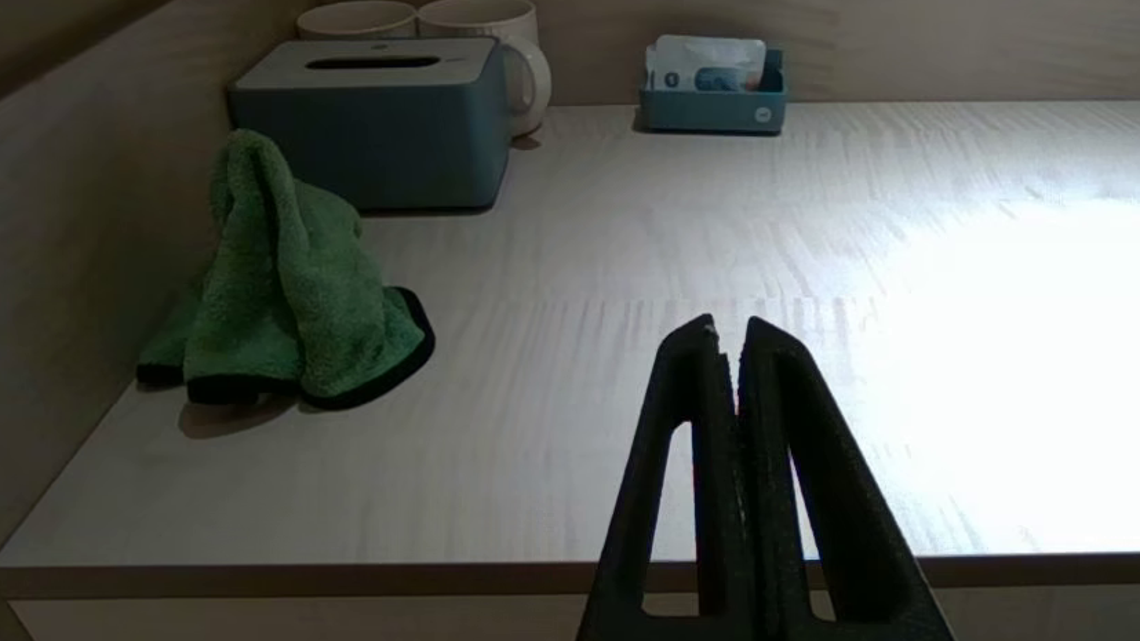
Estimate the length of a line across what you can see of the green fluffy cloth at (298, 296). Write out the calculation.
Physical size ≈ 11.3 cm
Opposite edges: (212, 262), (432, 348)
Size in the image = √((432 − 212)² + (348 − 262)²) = 236 px
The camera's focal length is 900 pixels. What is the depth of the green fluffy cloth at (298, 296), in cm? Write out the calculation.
Distance = focal length × physical size / size in the image = 900 × 11.3 / 236 = 43.1 cm
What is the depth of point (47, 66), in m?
0.403
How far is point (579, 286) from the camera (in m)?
0.536
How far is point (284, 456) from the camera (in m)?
0.415
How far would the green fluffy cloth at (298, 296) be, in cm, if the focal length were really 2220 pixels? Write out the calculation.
Distance = focal length × physical size / size in the image = 2220 × 11.3 / 236 = 106.3 cm
